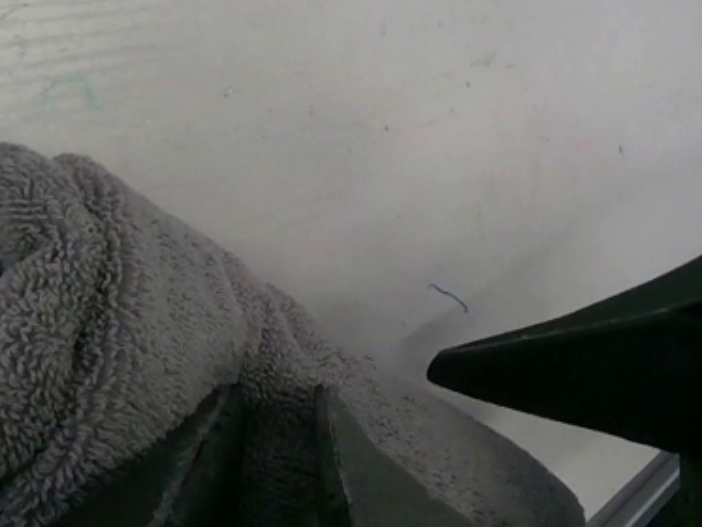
Measured from the camera, the point at [172, 238] is 0.141 m away.
Taking depth into account, the point at [64, 428] and the point at [172, 238] are 0.043 m apart.
Seen from the camera, the point at [482, 200] lies at a depth of 0.280 m.
For the point at [183, 236] versus the point at [64, 428], the deeper object is the point at [183, 236].
The camera sees the point at [247, 238] at a depth of 0.209 m.
